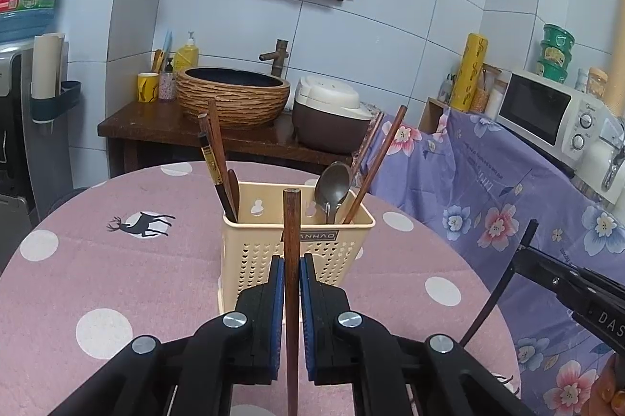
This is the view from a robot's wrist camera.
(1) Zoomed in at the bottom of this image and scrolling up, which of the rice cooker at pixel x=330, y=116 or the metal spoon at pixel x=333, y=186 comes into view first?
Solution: The metal spoon
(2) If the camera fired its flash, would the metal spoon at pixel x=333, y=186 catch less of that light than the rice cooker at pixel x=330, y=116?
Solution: No
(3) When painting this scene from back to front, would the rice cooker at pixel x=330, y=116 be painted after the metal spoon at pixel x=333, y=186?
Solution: No
